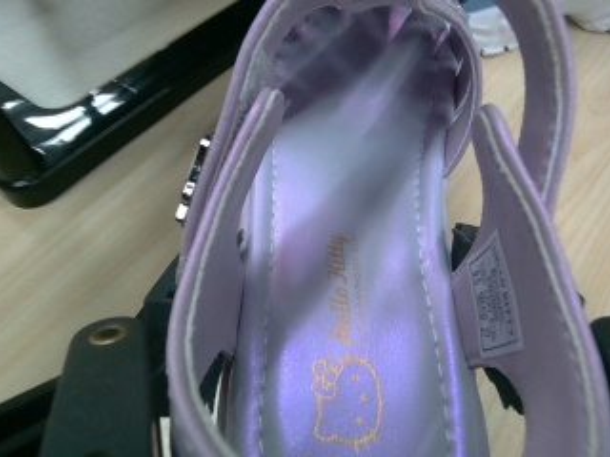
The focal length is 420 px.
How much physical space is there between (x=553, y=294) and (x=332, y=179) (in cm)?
5.8

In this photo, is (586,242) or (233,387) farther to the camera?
(586,242)

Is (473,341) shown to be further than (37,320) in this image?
No

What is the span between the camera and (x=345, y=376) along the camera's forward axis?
0.267 ft

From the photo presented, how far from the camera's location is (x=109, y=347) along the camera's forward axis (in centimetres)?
6.4

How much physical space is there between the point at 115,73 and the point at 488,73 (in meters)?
0.206

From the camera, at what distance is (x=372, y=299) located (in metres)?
0.090

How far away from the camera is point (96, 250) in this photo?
0.165 metres

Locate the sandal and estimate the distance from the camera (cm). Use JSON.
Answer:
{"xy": [359, 286], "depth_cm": 9.2}

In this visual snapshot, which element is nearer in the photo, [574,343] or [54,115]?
[574,343]

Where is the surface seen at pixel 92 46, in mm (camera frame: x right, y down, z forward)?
(-120, -103, 233)

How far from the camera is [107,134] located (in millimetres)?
184

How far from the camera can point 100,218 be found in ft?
0.569

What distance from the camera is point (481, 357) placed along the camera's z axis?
78 mm

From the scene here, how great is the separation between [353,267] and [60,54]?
22.6 cm

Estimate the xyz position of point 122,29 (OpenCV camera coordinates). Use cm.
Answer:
(-10.8, -11.8, 24.3)

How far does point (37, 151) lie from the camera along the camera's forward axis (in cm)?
17.1

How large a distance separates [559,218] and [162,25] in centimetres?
23.8
